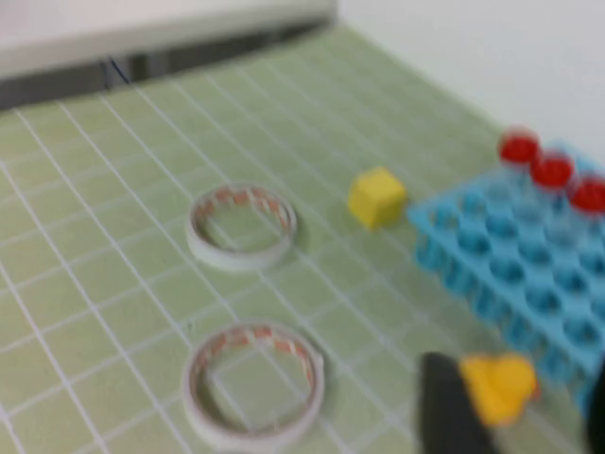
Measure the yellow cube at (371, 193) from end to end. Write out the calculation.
Physical span ≈ 5.6 cm
Endpoints: (356, 178), (397, 219)
Span in the image = sqrt((397 - 356)^2 + (219 - 178)^2) = 58 px
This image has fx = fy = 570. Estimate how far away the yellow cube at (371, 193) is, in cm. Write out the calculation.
Depth = focal length * physical span / span in the image = 570 * 5.6 / 58 = 55.0 cm
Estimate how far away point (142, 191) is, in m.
0.543
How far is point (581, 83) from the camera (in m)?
0.546
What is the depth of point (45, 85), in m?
0.681
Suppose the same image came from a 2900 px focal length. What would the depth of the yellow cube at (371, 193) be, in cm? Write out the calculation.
Depth = focal length * physical span / span in the image = 2900 * 5.6 / 58 = 280.0 cm
